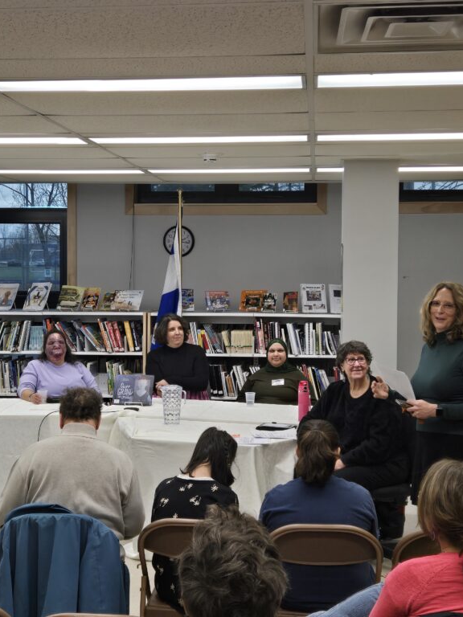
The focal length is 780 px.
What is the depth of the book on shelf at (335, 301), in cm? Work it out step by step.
Edge pixels: (335, 284), (335, 314)
Real size ≈ 29.8 cm
Size in pixels = 314 − 284 = 30 px
Distance from the camera = focal length × real size ÷ size in pixels = 780 × 29.8 ÷ 30 = 774.8 cm
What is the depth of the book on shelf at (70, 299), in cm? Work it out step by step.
Edge pixels: (73, 285), (68, 311)
Real size ≈ 26.6 cm
Size in pixels = √((73 − 68)² + (311 − 285)²) = 26 px
Distance from the camera = focal length × real size ÷ size in pixels = 780 × 26.6 ÷ 26 = 798.0 cm
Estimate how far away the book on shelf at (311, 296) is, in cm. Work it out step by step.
Edge pixels: (313, 283), (313, 313)
Real size ≈ 30.0 cm
Size in pixels = 313 − 283 = 30 px
Distance from the camera = focal length × real size ÷ size in pixels = 780 × 30.0 ÷ 30 = 780.0 cm
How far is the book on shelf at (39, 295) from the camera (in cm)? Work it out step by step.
Edge pixels: (41, 282), (33, 311)
Real size ≈ 31.2 cm
Size in pixels = √((41 − 33)² + (311 − 282)²) = 30 px
Distance from the camera = focal length × real size ÷ size in pixels = 780 × 31.2 ÷ 30 = 811.2 cm
